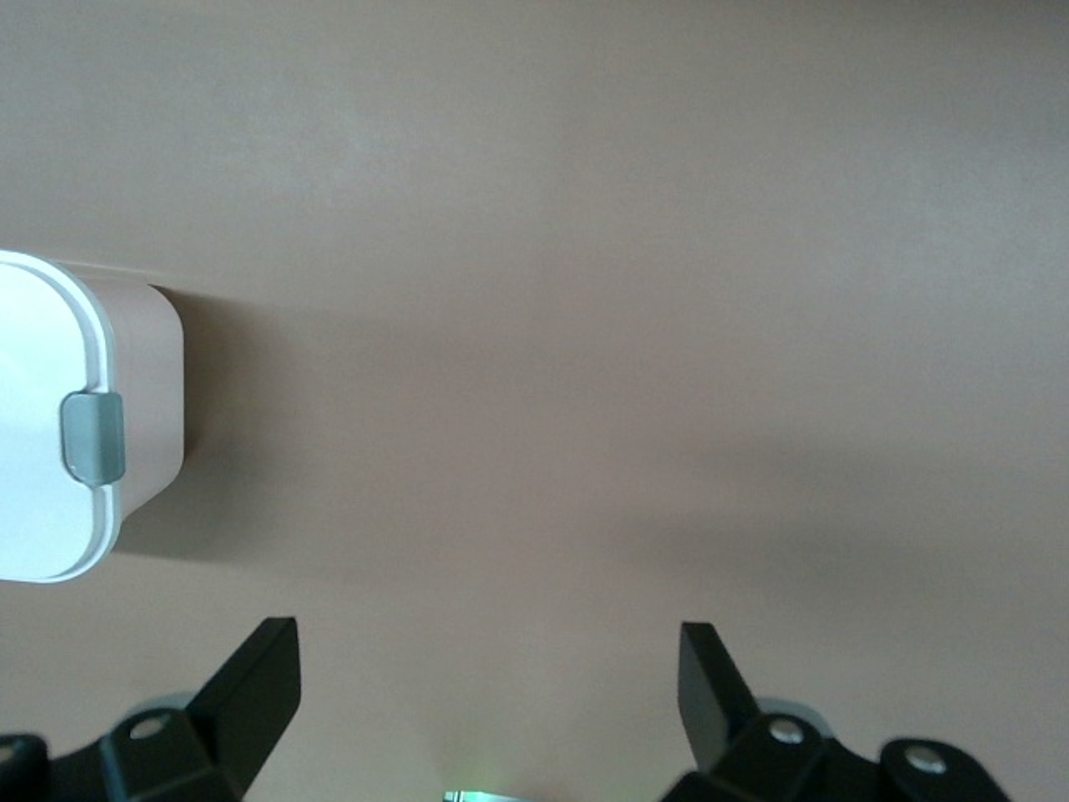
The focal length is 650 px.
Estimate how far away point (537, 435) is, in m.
0.586
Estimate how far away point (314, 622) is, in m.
0.636
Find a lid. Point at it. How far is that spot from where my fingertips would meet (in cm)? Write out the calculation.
Where the fingertips would meet: at (496, 639), depth ≈ 16.4 cm
Lid: at (60, 405), depth ≈ 43.0 cm
Forward = object depth - fingertip depth = 43.0 - 16.4 = 26.6 cm
Right of the fingertips ≈ -31.0 cm
Down from the fingertips ≈ -5.9 cm
Total distance = √(forward² + right² + down²) = √(26.6² + (-31.0)² + (-5.9)²) = 41.3 cm
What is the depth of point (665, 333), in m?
0.562
